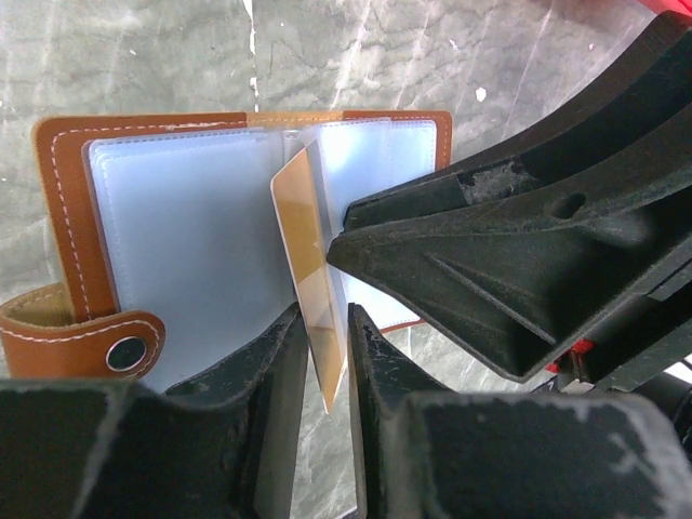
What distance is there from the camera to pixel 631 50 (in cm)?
12.3

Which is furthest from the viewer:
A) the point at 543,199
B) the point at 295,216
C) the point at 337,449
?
the point at 337,449

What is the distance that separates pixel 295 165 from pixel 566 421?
0.394ft

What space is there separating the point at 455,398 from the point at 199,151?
11.8cm

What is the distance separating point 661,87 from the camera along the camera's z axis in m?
0.113

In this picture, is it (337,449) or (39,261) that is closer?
(39,261)

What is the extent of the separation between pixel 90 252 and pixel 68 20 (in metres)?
0.060

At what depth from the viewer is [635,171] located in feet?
0.318

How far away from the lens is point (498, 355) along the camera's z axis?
0.475ft

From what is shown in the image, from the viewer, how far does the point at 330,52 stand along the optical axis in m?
0.152

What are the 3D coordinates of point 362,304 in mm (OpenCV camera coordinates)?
(8, 19, 195)

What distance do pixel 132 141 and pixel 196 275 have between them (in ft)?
0.146

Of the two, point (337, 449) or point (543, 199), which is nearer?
point (543, 199)

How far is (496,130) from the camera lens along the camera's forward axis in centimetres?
21.7

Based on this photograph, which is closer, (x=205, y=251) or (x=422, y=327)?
(x=205, y=251)

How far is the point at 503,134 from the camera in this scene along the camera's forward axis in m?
0.221

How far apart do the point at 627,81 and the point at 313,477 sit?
215 millimetres

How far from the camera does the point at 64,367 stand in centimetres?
10.0

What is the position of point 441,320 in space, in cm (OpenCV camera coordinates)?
(3.4, 2.1, 15.0)

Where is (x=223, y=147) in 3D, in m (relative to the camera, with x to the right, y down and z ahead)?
(-0.039, -0.037, 0.135)

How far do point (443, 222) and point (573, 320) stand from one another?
0.048 meters

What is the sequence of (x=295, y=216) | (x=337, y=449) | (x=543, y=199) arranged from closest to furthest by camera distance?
(x=543, y=199) < (x=295, y=216) < (x=337, y=449)

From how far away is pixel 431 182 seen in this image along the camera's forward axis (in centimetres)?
14.9
